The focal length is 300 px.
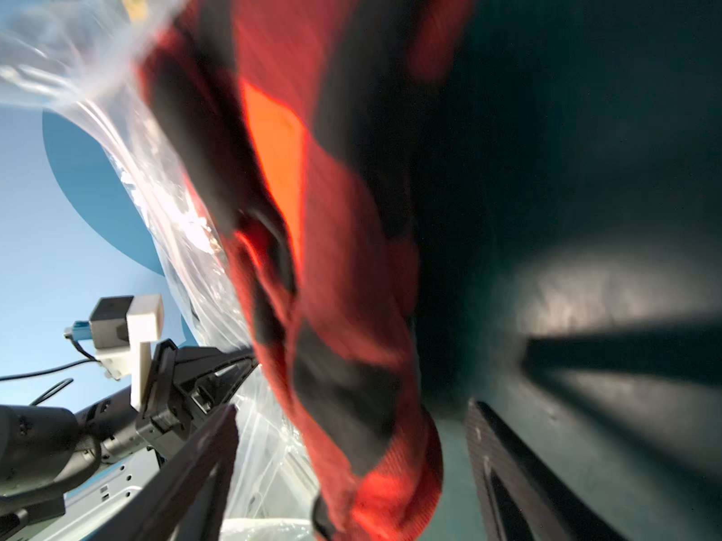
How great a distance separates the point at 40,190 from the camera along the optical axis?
62.8 centimetres

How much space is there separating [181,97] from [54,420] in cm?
30.5

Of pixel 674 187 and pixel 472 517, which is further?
pixel 472 517

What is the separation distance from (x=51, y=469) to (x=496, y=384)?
1.114 feet

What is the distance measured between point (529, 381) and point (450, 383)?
0.109ft

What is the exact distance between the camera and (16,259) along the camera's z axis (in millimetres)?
608

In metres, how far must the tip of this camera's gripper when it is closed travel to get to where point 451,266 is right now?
0.064

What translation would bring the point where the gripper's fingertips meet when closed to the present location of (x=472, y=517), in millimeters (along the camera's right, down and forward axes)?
(55, 56, 47)

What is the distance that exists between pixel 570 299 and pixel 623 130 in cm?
4.0

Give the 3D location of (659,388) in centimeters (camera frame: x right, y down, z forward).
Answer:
(7.1, 2.6, 7.7)

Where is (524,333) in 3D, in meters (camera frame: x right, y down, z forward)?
(0.050, 0.018, 0.098)

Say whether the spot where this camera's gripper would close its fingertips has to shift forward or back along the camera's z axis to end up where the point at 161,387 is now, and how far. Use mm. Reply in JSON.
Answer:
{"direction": "forward", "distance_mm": 168}

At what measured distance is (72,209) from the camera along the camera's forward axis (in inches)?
26.07

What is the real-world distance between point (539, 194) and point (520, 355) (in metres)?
0.048

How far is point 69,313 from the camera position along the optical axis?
0.663 meters

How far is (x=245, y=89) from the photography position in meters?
0.064

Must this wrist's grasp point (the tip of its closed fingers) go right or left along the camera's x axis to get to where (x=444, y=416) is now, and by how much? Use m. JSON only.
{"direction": "right", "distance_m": 0.041}

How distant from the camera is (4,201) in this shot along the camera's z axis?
59.5 cm

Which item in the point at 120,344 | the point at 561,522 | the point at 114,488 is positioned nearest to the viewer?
the point at 561,522

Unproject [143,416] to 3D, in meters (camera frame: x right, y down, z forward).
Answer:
(-0.188, 0.117, 0.253)

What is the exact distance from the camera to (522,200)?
87mm

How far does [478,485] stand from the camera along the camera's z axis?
94 millimetres

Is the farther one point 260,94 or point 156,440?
point 156,440

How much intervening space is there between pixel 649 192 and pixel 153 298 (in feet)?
1.008

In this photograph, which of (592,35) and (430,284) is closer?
(592,35)

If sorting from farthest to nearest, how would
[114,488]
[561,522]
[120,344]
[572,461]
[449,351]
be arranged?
[114,488], [120,344], [449,351], [572,461], [561,522]

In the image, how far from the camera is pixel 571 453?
9.9 centimetres
